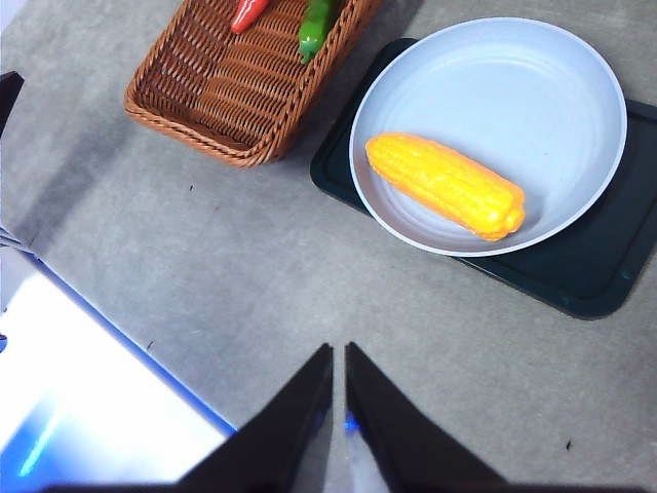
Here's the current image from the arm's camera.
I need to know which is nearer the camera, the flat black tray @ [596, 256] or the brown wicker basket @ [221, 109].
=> flat black tray
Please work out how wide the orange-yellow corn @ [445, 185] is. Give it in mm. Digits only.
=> 44
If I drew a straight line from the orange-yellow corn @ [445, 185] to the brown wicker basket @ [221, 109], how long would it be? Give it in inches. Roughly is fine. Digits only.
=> 10
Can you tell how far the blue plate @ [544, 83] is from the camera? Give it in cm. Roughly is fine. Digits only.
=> 37
